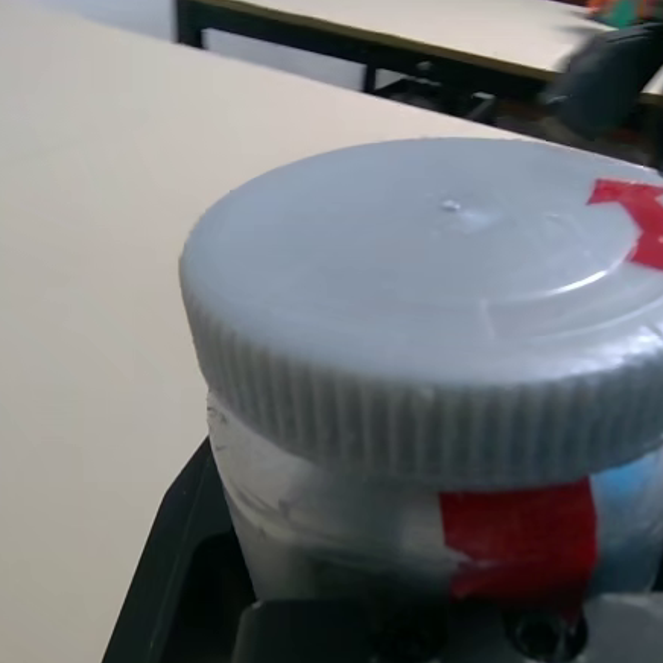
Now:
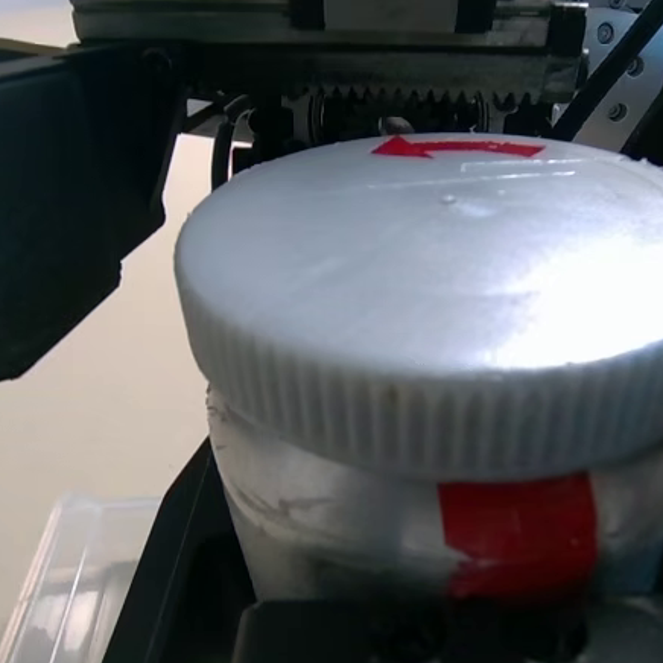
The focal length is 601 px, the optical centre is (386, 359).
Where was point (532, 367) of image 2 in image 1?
moved
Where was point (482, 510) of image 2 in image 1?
on the gripper
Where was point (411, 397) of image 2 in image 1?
moved
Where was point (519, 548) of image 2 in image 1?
on the gripper
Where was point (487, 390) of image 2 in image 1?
moved
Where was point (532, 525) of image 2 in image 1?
on the gripper
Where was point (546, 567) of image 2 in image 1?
on the gripper
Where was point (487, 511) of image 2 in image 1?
on the gripper
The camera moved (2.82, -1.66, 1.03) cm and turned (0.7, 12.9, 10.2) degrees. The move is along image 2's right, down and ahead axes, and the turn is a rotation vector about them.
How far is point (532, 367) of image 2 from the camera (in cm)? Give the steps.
Same point in image 1: it moved, so can't triangulate
Depth ≈ 4.8 cm
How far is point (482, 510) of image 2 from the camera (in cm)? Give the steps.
Same point in image 1: it moves with the camera, so can't triangulate
Depth ≈ 5.6 cm
